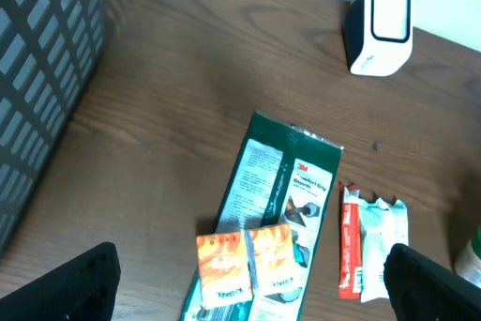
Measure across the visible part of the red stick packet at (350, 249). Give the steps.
Real size ≈ 14.9 cm
Endpoints: (350, 298), (352, 185)
Apparent size = √((352 − 350)² + (298 − 185)²) = 113 px
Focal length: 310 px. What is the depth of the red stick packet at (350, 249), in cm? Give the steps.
Distance = focal length × real size / apparent size = 310 × 14.9 / 113 = 40.9 cm
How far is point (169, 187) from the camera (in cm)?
37.7
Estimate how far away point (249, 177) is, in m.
0.400
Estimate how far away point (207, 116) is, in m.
0.416
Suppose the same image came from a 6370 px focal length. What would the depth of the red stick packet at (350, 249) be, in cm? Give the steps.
Distance = focal length × real size / apparent size = 6370 × 14.9 / 113 = 839.9 cm
